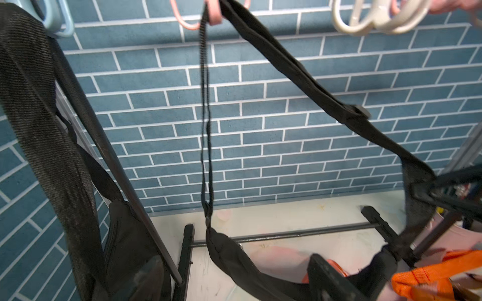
Query: Which border of the image, left or right, is nearer to the light blue hook at pixel (52, 20)?
Result: Left
Query: Does dragging the black bag at pixel (74, 169) rightward take it away from the middle of the image?
Result: No
